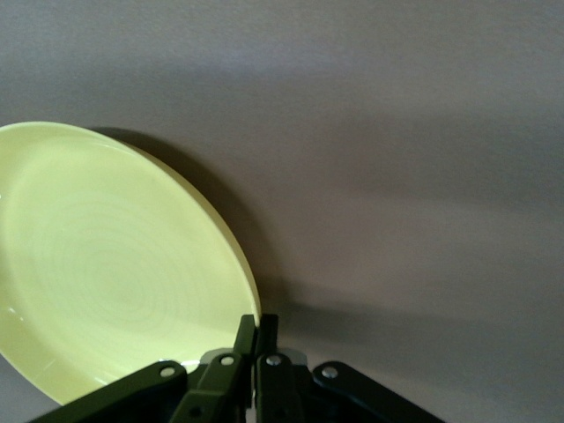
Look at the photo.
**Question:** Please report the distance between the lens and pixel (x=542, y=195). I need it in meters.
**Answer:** 0.117 m or so.

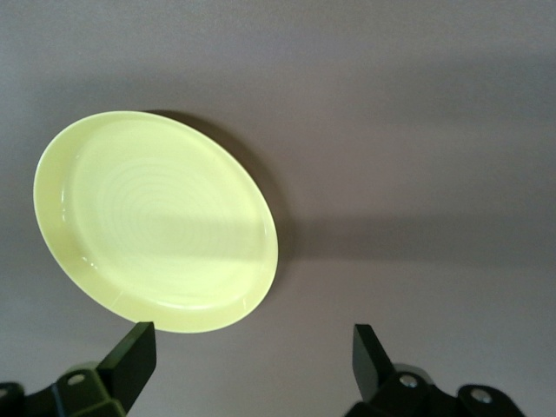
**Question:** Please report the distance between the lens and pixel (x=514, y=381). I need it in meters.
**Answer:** 0.282 m or so.

